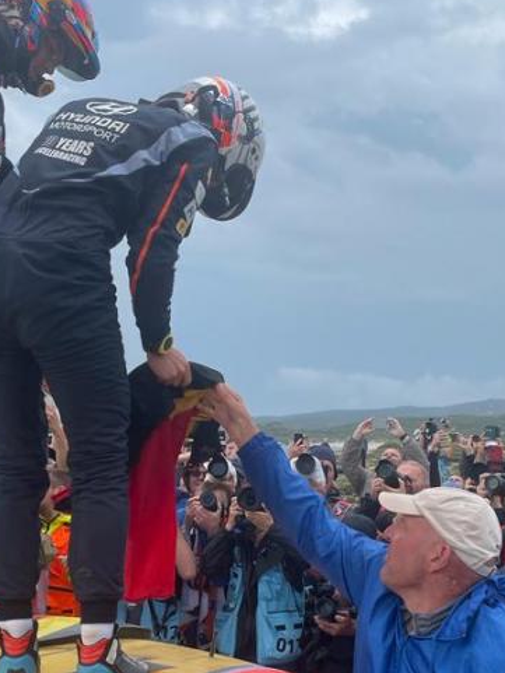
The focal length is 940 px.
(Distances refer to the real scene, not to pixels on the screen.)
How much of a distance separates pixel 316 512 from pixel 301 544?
5.0 inches

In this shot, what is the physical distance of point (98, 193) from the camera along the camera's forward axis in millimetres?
2597

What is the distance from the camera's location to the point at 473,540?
2600 mm

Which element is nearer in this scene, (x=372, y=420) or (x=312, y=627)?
(x=312, y=627)

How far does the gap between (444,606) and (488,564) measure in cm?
18

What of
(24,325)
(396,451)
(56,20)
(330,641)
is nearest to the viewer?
(24,325)

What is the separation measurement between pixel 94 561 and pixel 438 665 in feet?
3.19

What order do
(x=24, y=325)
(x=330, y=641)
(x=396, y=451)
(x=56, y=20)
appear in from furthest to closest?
1. (x=396, y=451)
2. (x=330, y=641)
3. (x=56, y=20)
4. (x=24, y=325)

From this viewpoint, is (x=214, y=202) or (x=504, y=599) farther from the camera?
(x=214, y=202)

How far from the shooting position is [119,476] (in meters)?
2.55

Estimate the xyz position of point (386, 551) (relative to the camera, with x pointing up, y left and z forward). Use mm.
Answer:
(-703, -438, 3029)

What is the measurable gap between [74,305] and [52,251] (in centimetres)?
15

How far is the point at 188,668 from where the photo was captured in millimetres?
2459

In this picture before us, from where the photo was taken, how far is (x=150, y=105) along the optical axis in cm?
286

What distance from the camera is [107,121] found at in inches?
107

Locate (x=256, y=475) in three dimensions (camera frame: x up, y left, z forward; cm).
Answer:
(-48, -1, 325)

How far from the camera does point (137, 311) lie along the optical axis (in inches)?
105

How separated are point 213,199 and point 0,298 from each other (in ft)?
2.88

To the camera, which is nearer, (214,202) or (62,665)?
(62,665)

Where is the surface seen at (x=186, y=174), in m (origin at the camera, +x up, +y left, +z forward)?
(0.45, 0.18, 2.67)

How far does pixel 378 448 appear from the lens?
24.8 feet

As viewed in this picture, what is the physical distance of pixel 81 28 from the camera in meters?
3.00

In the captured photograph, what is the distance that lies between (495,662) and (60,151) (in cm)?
180
